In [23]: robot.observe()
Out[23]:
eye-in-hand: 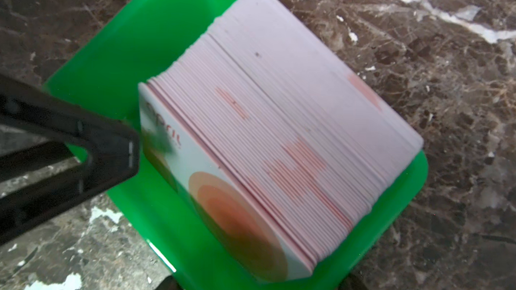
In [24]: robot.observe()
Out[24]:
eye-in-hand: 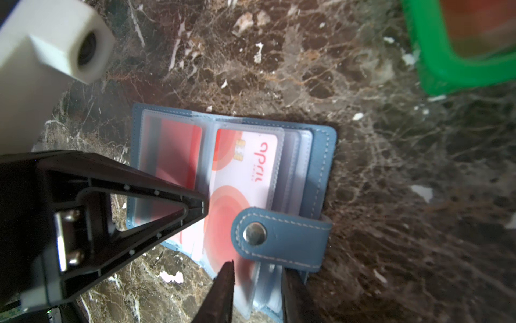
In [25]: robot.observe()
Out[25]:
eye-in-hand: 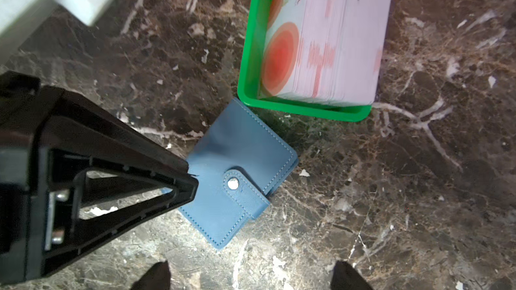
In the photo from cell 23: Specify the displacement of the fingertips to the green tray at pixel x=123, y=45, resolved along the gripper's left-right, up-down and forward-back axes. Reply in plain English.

6.0 cm left, 7.6 cm up and 5.2 cm forward, relative to the hand.

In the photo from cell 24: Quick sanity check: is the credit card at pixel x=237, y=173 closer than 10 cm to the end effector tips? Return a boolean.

True

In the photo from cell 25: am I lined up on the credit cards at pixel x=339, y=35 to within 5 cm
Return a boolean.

False

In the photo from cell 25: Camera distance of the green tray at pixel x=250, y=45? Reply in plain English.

Close to 16.8 cm.

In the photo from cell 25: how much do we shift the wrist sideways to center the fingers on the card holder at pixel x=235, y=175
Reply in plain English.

About 1.2 cm left, I think.

